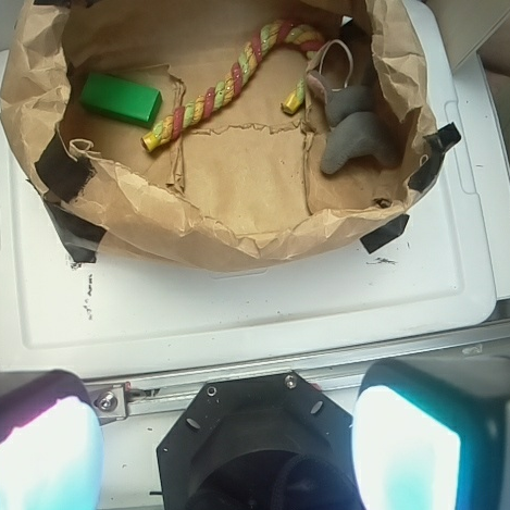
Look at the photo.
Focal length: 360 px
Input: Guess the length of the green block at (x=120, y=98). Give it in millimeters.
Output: I'd guess 64 mm.
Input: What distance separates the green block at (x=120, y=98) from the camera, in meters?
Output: It's 0.284 m away.
